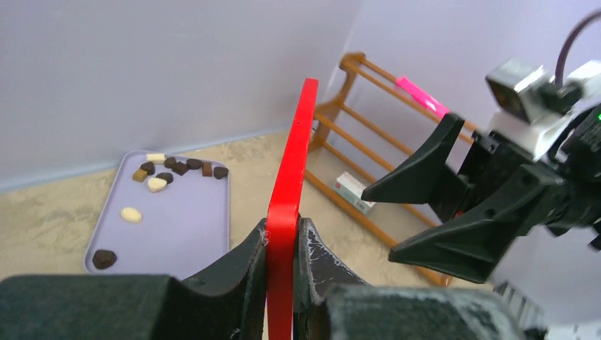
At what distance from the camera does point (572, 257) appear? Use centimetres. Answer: 65.8 centimetres
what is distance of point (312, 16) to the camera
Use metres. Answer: 0.740 metres
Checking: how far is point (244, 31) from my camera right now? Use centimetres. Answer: 64.2 centimetres
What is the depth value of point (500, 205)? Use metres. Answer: 0.216 metres
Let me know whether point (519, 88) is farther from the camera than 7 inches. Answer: yes
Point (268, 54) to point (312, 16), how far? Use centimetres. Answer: 14.2 centimetres
